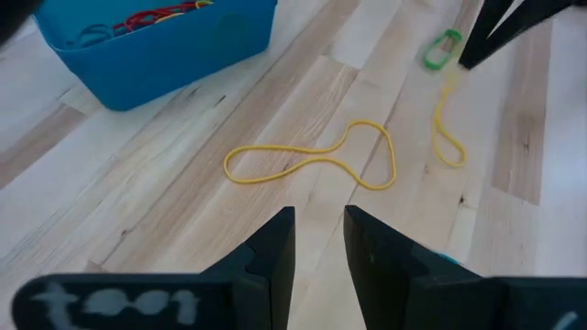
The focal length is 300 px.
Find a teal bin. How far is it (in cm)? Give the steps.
Pixel: (138, 65)
Edge pixels: (58, 55), (252, 55)
Span in the image = 252 - 58 = 194 px
True span ~ 15.7 cm
Distance from the camera = focal length * true span / span in the image = 300 * 15.7 / 194 = 24.3 cm
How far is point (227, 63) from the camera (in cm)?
28.4
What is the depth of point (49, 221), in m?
0.198
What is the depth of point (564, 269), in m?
0.204
